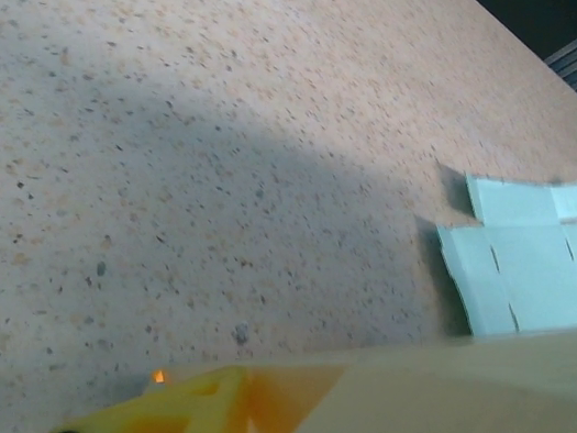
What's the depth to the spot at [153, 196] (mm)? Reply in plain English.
Approximately 187 millimetres.
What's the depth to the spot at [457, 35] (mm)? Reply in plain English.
Approximately 426 millimetres.
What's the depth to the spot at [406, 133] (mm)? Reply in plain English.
Approximately 314 millimetres.
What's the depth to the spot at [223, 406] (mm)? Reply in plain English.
Approximately 71 millimetres.
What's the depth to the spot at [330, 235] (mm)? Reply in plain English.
Approximately 237 millimetres.
